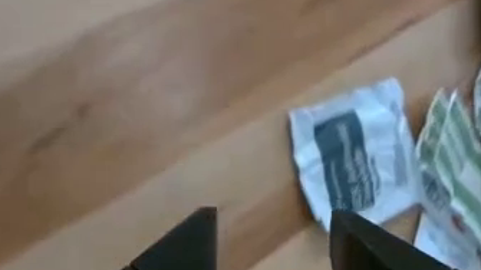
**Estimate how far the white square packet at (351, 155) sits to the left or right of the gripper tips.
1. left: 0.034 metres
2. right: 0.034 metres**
2. right: 0.034 metres

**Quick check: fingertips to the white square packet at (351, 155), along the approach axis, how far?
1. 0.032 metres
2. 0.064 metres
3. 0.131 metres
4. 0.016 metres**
2. 0.064 metres

